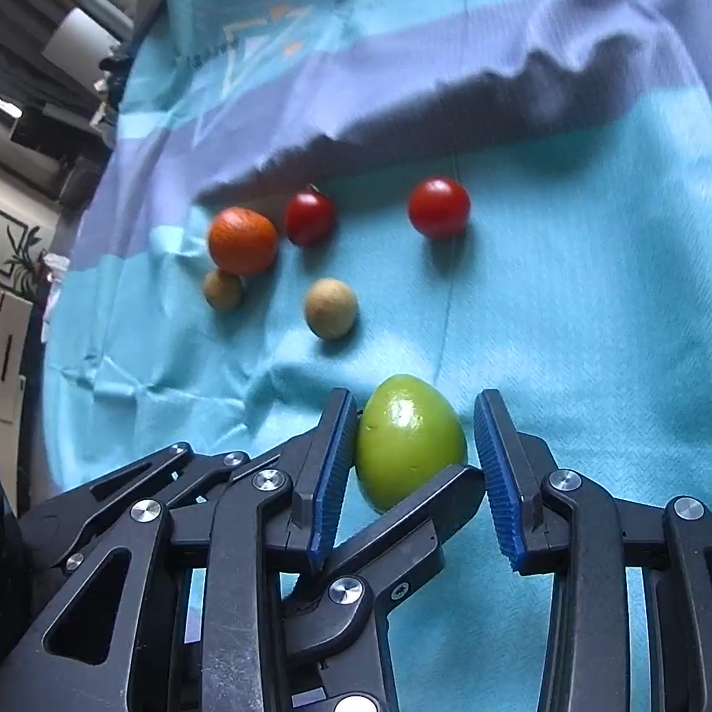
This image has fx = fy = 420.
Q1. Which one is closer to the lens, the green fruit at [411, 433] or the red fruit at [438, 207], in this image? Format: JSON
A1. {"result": "green fruit"}

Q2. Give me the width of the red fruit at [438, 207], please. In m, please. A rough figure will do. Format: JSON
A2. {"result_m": 0.03}

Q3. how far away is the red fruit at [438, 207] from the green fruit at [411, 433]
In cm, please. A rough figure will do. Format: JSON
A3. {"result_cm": 10}

